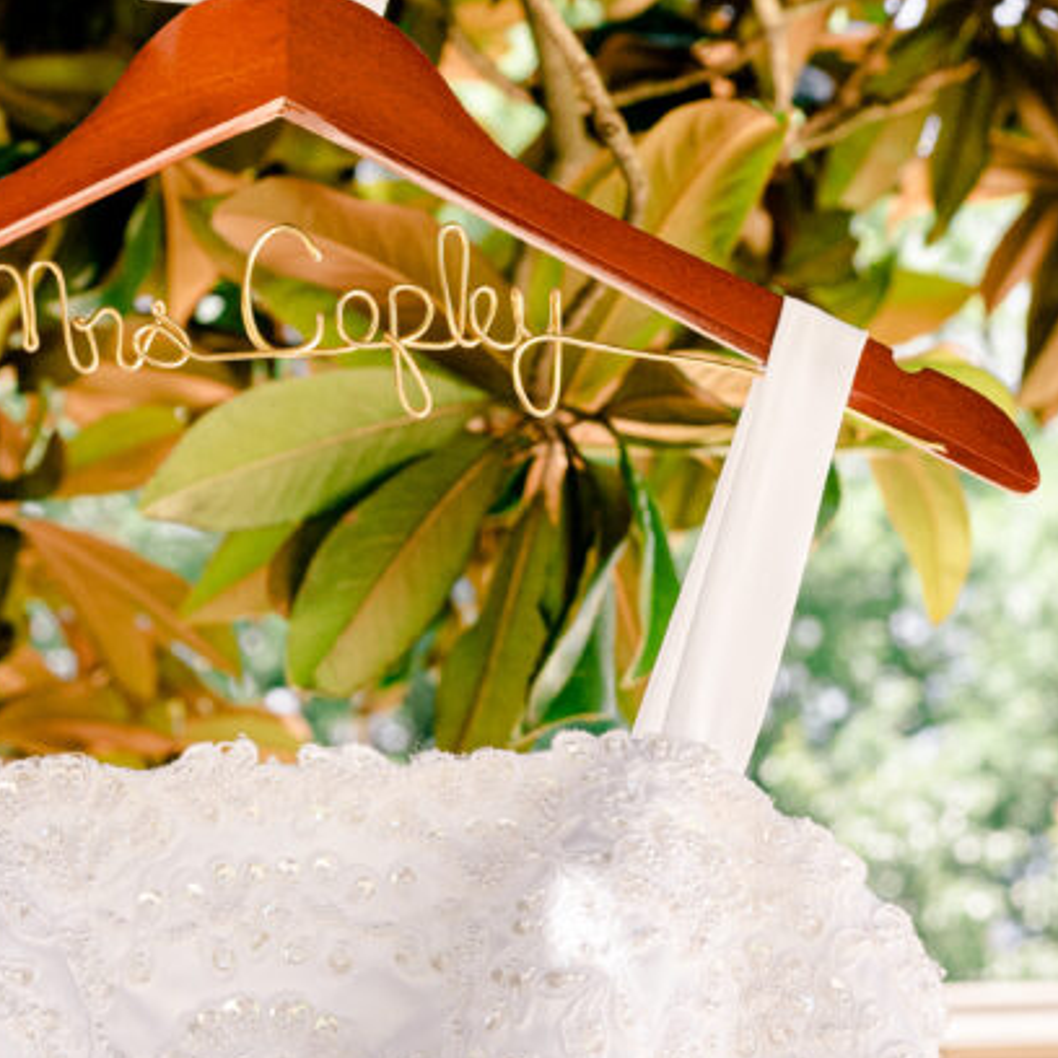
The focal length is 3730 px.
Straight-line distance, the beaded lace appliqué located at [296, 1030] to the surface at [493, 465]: 284 mm.
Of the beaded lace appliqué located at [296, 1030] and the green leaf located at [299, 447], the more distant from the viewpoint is the green leaf.
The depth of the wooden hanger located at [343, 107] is 1127 mm.
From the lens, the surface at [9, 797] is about 1141 mm away.
